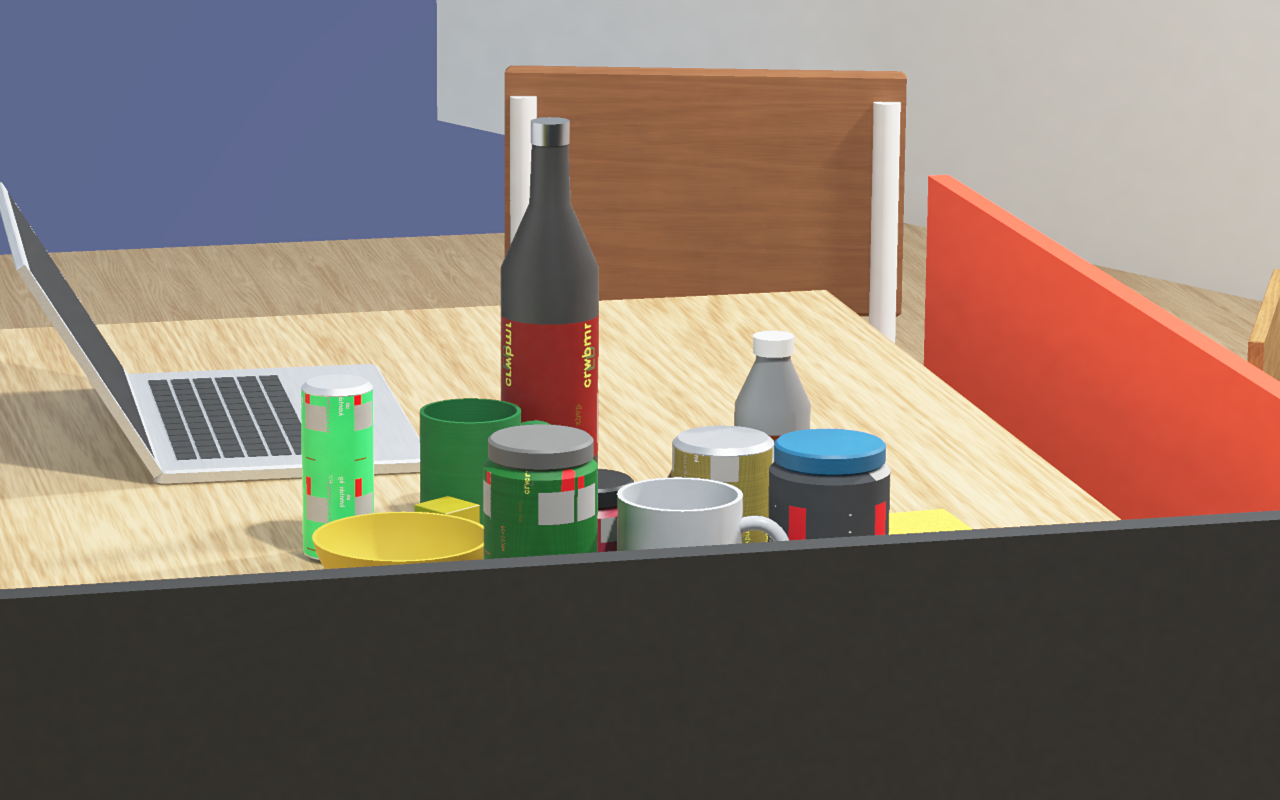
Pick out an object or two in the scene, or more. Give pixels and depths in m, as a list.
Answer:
- bottle (550,298): 3.223 m
- laptop (201,405): 3.535 m

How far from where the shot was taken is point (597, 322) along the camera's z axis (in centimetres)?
325.8

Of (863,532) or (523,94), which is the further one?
(523,94)

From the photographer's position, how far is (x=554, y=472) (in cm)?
285.9

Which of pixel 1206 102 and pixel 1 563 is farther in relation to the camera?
pixel 1206 102

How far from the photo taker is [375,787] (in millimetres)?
2506

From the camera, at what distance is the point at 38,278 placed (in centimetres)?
330.9

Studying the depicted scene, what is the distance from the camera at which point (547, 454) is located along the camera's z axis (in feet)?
9.362

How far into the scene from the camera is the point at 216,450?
339.1 centimetres

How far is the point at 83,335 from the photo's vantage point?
340.2cm

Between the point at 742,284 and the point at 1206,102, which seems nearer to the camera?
the point at 742,284

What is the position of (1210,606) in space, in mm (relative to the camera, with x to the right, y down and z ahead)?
(352, 127, 2608)

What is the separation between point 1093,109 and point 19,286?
1.892 meters

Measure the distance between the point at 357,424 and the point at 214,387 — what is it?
0.514m

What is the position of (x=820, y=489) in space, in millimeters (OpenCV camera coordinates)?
(125, 62, 2933)

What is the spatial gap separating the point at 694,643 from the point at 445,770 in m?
0.167

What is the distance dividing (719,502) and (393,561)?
0.235 metres

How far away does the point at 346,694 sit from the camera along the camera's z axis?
97.95 inches
